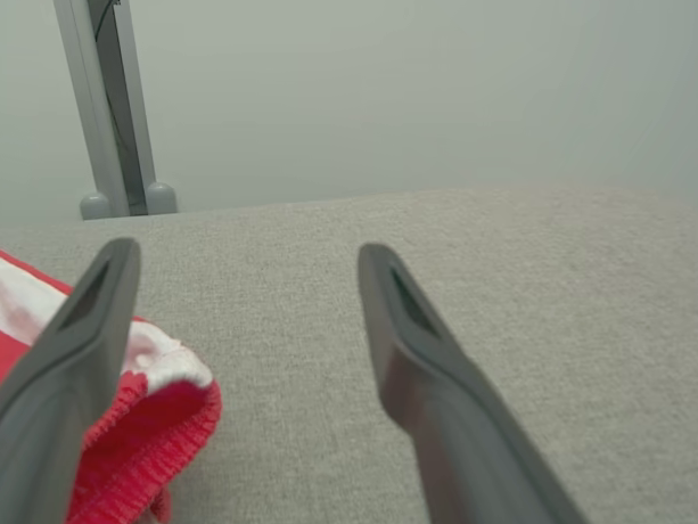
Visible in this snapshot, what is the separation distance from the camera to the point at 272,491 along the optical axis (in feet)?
0.643

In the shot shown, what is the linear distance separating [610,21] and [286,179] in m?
0.437

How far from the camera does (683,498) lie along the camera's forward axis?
8.24 inches

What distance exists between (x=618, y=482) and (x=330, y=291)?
0.146 metres

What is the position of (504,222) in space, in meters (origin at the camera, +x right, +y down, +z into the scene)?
(0.096, -0.025, 0.370)

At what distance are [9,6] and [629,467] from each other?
661mm

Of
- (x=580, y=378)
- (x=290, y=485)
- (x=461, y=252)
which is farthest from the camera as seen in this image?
(x=461, y=252)

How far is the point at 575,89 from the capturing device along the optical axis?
0.749m

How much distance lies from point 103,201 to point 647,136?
0.727m

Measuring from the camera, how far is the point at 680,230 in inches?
14.69

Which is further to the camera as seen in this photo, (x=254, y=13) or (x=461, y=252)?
(x=254, y=13)

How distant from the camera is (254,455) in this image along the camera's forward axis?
0.207 metres

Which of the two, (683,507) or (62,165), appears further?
(62,165)

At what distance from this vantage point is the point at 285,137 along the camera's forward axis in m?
0.699

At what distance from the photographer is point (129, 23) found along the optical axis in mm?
587

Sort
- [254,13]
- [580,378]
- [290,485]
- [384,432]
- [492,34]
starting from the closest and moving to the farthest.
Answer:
[290,485] < [384,432] < [580,378] < [254,13] < [492,34]

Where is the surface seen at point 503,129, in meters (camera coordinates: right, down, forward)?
(0.198, -0.174, 0.757)

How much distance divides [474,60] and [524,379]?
0.544 meters

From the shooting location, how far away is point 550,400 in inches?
9.49

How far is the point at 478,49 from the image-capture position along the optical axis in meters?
0.693

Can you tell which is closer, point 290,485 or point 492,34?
point 290,485

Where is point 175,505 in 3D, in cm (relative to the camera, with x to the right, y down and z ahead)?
(-5.9, 8.3, 18.8)

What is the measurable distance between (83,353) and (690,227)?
39.0cm
